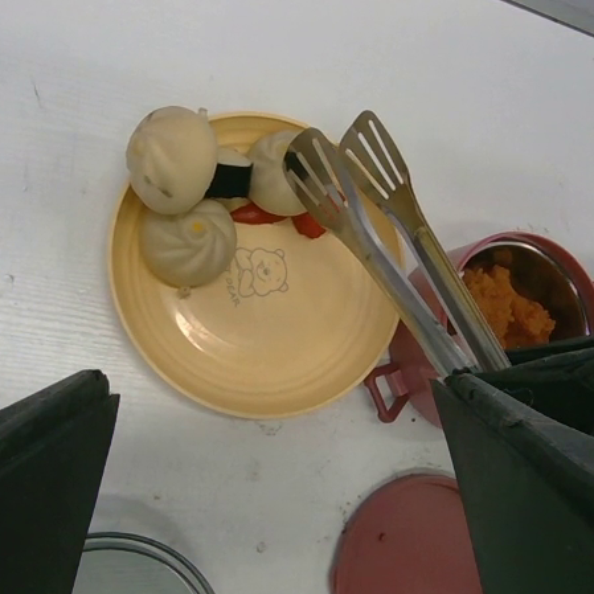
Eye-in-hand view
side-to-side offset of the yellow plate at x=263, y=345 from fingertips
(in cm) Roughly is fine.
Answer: left by 2
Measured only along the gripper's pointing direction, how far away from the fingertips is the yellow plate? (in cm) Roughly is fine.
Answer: 15
